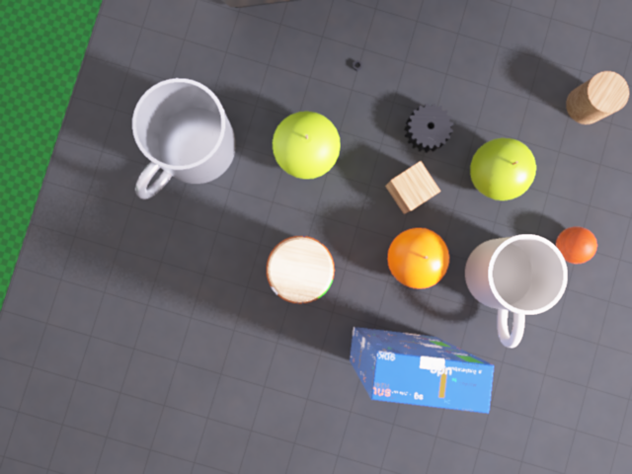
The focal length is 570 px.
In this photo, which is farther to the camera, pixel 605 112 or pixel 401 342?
pixel 605 112

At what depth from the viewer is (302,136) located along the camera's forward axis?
0.563 meters

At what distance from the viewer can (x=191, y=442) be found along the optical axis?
0.606 meters

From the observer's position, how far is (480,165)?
0.586 m

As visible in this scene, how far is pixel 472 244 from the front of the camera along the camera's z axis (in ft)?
2.058

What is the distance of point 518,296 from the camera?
0.622m

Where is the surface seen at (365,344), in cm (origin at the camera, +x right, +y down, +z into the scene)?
(4.4, 9.5, 50.3)

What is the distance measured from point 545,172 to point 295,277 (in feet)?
1.055

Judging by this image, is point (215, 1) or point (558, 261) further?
point (215, 1)

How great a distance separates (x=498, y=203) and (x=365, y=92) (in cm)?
19.2

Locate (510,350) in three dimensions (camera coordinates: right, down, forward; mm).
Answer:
(212, 124, 622)

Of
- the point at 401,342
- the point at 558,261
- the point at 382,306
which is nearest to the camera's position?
the point at 401,342

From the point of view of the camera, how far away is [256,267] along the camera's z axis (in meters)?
0.618

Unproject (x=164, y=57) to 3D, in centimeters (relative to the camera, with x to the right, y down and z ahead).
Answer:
(-16.8, -19.8, 62.8)

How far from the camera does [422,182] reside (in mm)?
591

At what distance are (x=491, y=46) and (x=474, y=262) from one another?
0.808ft

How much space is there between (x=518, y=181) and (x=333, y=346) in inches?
10.20

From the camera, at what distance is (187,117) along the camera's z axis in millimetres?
621

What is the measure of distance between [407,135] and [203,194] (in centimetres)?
23.2

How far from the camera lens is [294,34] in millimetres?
634

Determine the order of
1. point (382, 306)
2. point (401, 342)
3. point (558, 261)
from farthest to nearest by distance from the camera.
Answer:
point (382, 306), point (558, 261), point (401, 342)

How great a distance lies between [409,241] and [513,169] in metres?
0.127
